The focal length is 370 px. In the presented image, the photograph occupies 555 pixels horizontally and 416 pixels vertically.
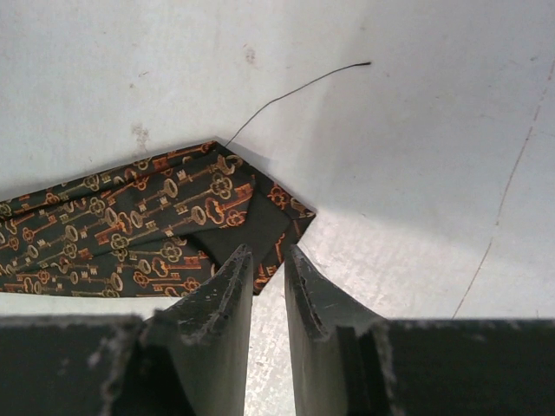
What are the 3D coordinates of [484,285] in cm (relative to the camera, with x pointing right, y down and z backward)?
(8.7, 3.3, -15.8)

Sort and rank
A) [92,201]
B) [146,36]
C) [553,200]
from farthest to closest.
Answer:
[92,201] → [146,36] → [553,200]

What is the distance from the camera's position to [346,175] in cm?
16.1

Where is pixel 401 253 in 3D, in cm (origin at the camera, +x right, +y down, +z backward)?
(5.4, 2.0, -16.4)

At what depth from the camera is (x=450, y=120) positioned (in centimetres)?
14.2

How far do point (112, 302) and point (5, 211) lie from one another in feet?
0.287

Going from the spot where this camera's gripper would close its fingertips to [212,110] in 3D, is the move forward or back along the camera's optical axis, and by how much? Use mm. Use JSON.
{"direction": "forward", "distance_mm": 22}

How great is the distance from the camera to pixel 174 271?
199 mm

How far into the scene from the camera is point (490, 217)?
149 mm

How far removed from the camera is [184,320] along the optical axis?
0.077m

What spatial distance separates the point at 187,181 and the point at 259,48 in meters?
0.068

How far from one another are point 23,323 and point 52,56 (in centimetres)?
20.3

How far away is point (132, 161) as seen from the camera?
19.5 cm

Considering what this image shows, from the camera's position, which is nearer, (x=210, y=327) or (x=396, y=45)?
(x=210, y=327)

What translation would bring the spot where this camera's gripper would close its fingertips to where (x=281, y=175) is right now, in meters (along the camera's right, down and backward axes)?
(0.006, -0.033, -0.021)

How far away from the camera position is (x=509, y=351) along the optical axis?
32 millimetres

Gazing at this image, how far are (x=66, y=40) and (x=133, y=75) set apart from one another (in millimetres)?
42

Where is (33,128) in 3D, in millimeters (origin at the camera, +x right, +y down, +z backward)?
(-141, -46, -210)

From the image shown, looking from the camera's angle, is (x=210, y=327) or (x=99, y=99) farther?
(x=99, y=99)

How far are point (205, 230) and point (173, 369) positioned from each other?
143 mm

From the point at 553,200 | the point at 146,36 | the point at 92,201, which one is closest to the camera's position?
the point at 553,200

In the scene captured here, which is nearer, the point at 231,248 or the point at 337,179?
the point at 337,179

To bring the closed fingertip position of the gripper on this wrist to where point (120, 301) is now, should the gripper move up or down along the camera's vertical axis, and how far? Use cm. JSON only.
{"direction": "down", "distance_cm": 4.0}

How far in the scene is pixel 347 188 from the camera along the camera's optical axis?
163 mm

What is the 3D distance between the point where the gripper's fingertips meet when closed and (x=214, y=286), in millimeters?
51

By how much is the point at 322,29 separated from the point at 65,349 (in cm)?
14.5

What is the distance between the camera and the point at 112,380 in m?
0.031
